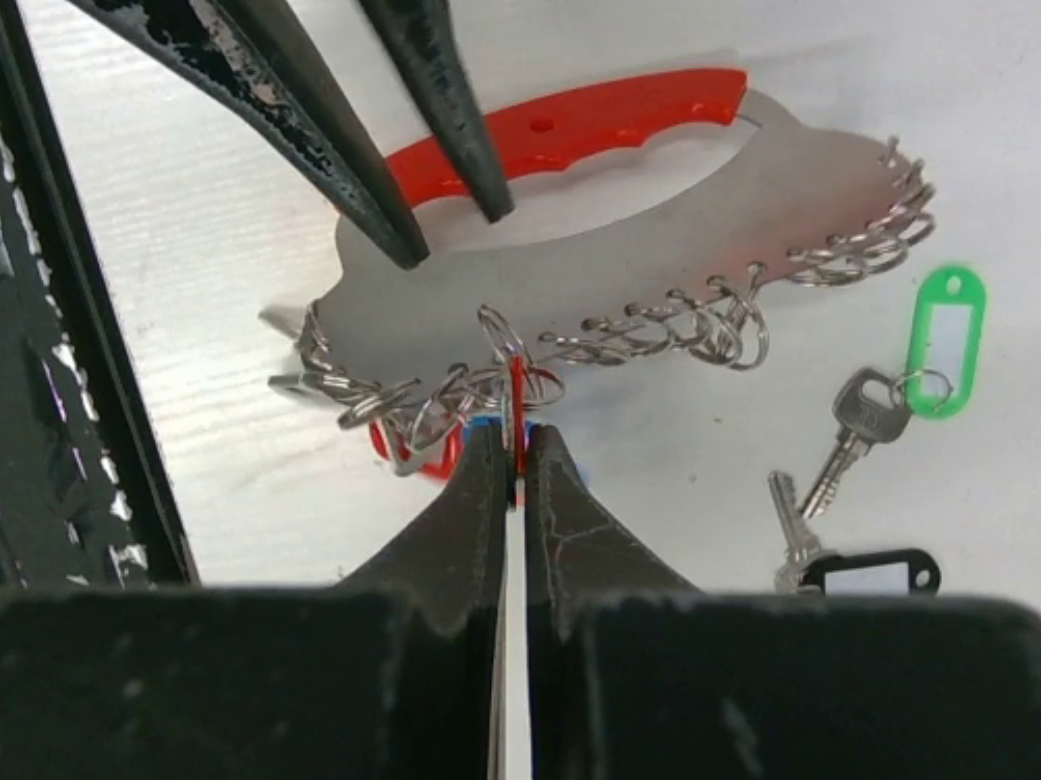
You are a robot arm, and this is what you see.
If a bug swapped left and right in a detector, which object would it wrongly call the left one, the red handle at (556, 129) or the black-tagged key at (892, 573)?
[1] the black-tagged key
[2] the red handle
Answer: [1]
If someone at the camera is told to take the rightmost of the two, which do they pick, the red handle at (556, 129) or the black-tagged key at (892, 573)?
[1] the red handle
[2] the black-tagged key
Answer: [2]
If the picture loses rows of pixels from its bottom, does the red handle at (556, 129) outlast the black-tagged key at (892, 573)?
[1] yes
[2] no
Answer: [1]
Suppose I mirror this picture across its horizontal axis. Would the green-tagged key at (952, 295) then appear on the left or right?
[1] right
[2] left
Answer: [1]
